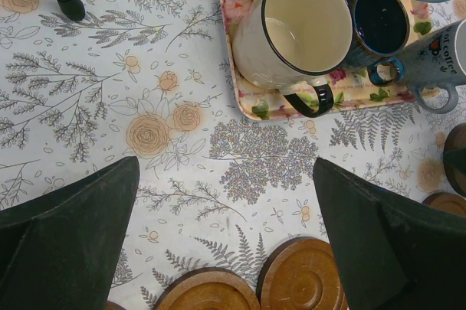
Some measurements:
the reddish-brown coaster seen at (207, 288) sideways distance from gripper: 19 mm to the left
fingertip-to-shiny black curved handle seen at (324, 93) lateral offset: 82 mm to the right
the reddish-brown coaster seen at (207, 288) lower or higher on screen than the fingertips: lower
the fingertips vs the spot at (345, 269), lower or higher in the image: higher
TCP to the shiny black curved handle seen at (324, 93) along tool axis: 106 mm
